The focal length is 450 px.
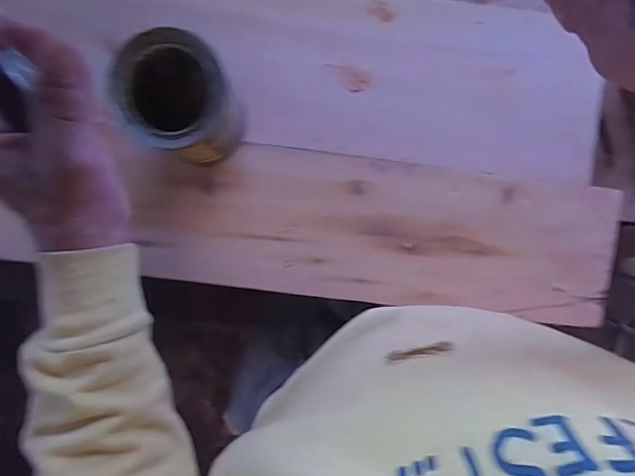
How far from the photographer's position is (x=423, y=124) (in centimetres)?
42.9

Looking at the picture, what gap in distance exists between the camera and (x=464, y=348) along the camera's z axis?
259 mm

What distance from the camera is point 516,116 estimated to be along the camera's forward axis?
431 mm

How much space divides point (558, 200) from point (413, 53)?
200 mm

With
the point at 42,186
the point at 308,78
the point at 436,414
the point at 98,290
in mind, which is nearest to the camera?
the point at 436,414

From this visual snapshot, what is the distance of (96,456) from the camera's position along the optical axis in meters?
0.266

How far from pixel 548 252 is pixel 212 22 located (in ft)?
1.274

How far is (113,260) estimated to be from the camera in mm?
276

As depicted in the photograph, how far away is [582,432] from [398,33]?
0.370 metres

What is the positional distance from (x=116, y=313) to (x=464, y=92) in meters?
0.359

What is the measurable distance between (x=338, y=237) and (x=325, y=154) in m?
0.081

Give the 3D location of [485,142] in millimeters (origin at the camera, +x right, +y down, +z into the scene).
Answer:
(162, -93, 432)

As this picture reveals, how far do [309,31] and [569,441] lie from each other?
387mm

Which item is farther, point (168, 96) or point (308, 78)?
point (308, 78)

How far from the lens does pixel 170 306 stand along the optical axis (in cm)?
112.9

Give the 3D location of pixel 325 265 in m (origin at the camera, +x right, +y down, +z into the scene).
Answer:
(0.007, 0.027, 0.432)

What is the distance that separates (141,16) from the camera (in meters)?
0.407

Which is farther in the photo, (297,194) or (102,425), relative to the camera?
(297,194)

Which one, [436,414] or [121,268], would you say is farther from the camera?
[121,268]

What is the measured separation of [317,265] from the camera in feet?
1.418

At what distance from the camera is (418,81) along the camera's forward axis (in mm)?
426

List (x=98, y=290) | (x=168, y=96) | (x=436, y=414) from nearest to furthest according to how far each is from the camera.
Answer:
(x=436, y=414)
(x=98, y=290)
(x=168, y=96)

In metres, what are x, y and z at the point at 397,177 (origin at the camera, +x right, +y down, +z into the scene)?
(0.077, -0.059, 0.431)
